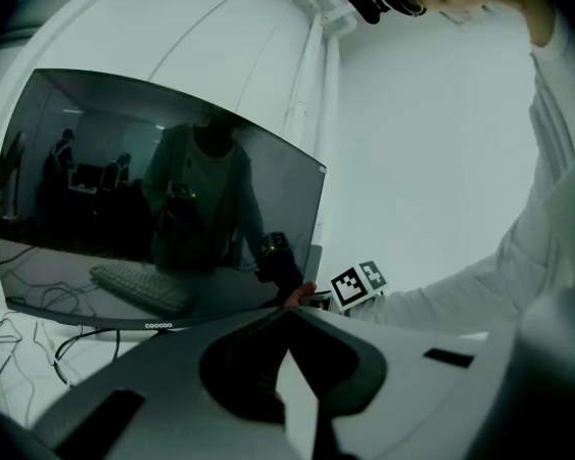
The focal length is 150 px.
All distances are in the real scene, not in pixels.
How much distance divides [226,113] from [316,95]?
0.826 m

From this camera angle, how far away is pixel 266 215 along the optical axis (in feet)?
0.917

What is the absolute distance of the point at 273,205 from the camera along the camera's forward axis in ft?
0.936

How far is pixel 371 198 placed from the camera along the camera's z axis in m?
0.661

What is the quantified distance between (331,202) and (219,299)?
67.7cm

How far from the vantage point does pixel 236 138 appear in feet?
0.722

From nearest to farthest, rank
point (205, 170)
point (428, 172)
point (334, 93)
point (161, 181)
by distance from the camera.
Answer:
1. point (161, 181)
2. point (205, 170)
3. point (428, 172)
4. point (334, 93)

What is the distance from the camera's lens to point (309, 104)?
69.2cm

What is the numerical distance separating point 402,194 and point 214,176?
2.333 feet

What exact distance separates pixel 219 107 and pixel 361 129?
82.2cm

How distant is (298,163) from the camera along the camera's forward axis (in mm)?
305

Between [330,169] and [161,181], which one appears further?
[330,169]

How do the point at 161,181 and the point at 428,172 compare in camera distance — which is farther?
the point at 428,172

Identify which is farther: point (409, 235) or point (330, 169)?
point (330, 169)

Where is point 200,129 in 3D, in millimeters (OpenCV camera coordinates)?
(-126, -147, 184)

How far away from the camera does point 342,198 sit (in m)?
0.751

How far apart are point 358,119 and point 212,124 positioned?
89.0 cm

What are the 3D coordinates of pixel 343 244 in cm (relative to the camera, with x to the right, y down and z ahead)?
(27.4, 7.2, 72.4)

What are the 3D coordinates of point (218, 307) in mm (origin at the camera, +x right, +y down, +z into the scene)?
(-126, 139, 248)

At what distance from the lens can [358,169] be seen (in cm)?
71.0

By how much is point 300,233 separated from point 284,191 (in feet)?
0.332

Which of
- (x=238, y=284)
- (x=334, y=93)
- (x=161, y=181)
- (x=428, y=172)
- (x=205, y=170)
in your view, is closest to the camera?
(x=161, y=181)

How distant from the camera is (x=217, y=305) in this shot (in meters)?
0.246
